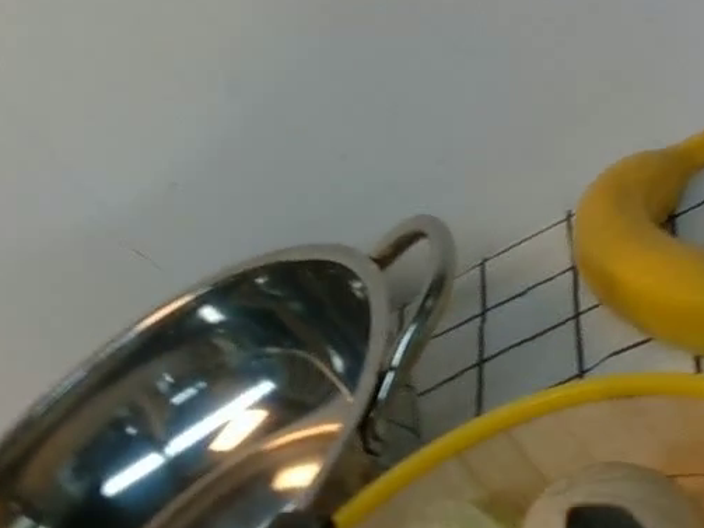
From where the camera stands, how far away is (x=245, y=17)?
0.572 metres

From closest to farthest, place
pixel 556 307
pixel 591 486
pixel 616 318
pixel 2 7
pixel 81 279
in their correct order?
pixel 591 486 < pixel 616 318 < pixel 556 307 < pixel 2 7 < pixel 81 279

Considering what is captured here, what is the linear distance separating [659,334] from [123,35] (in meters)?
0.283

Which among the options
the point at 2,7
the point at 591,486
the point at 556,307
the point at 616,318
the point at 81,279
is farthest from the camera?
the point at 81,279

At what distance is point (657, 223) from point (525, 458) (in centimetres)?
17.7

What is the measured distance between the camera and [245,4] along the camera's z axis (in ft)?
1.867

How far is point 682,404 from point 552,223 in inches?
10.51

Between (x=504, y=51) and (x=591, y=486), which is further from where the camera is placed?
(x=504, y=51)

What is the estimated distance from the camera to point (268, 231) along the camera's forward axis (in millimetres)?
626

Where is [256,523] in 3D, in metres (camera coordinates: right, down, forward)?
(-0.042, 0.113, 0.557)

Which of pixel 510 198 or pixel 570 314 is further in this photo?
pixel 510 198

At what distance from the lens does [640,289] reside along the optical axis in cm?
45.0

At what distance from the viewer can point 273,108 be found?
1.947 feet

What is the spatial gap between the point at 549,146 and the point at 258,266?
0.146m

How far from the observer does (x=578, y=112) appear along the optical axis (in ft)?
1.896

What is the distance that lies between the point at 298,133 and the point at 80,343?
0.171 meters

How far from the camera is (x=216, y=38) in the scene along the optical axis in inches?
22.77

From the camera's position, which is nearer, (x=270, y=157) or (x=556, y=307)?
(x=556, y=307)

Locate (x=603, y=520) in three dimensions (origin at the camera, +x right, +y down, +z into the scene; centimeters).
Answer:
(2.2, 2.2, 11.0)

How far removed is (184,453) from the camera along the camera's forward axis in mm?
602

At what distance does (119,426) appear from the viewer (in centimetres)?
60.5

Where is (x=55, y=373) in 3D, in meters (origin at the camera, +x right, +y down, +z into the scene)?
(-0.157, 0.058, 0.679)

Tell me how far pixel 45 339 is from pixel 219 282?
5.36 inches
